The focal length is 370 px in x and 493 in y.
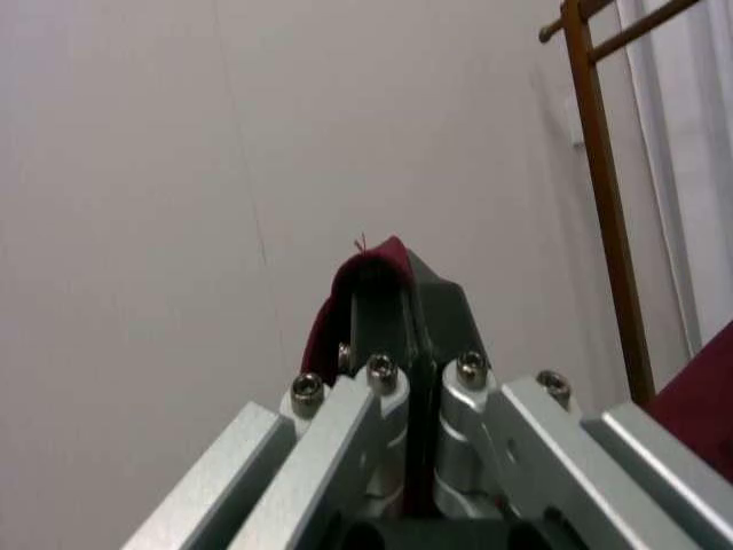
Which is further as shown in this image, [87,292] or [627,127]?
[627,127]

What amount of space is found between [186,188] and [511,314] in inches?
26.86

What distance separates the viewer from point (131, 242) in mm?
560

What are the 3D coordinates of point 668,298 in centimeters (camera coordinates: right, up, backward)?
(83.3, -3.9, -98.8)

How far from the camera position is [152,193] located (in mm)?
576

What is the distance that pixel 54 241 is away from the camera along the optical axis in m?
0.522

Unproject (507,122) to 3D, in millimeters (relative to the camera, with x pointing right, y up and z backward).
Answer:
(345, 275, -862)

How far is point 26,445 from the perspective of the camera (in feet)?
1.635

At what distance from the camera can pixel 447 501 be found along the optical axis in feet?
0.335

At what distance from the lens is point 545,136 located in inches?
35.50

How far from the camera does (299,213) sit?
66.4 cm

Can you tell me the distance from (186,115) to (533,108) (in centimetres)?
77.2

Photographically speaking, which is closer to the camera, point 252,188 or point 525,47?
point 252,188

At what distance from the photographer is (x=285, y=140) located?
664 millimetres

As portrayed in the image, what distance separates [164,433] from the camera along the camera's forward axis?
0.566 meters

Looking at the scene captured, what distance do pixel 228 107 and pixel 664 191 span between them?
3.538ft

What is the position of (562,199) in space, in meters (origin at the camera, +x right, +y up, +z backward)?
(0.503, 0.147, -0.913)

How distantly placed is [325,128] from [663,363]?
100.1 cm

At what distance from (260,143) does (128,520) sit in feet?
1.597

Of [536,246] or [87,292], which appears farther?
[536,246]

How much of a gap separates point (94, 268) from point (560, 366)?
3.086 feet
